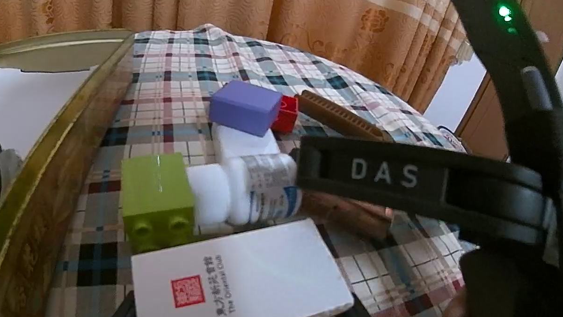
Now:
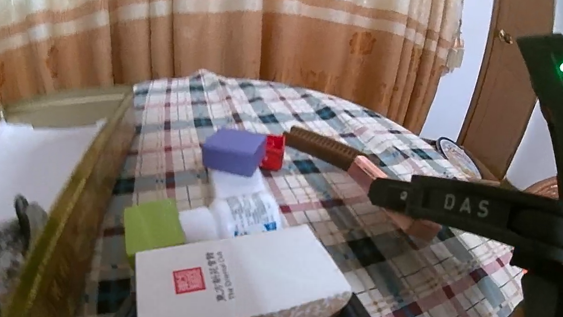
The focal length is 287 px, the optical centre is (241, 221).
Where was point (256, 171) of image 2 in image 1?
[268, 131]
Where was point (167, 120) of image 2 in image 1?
[168, 70]
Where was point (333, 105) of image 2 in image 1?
[345, 75]
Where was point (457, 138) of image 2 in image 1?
[456, 129]
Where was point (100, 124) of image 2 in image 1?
[92, 70]
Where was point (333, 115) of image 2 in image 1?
[345, 86]
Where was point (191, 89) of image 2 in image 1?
[195, 41]
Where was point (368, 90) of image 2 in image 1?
[374, 67]
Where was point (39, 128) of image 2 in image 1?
[27, 72]
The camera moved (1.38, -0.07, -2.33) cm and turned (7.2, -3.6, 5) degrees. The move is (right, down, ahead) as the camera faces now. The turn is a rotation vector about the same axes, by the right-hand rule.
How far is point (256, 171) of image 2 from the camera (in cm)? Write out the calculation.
In image 1: (268, 131)
Lens distortion: small
With the camera's turn undone = (268, 131) rotated by (-7.2, 3.6, -5) degrees = (279, 166)
Disparity in x = 279 - 256 = 23 px
Pixels from centre = 279 - 241 = 38 px
Depth = (focal length * move right - pixels from centre * move ahead) / disparity = (287 * 1.38 - 38 * (-2.33)) / 23 = (396.06 - (-88.54)) / 23 = 484.6 / 23 = 21.1 cm
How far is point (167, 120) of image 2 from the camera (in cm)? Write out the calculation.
In image 1: (168, 70)
Lens distortion: too large to triangulate
Depth ~ 31.7 cm
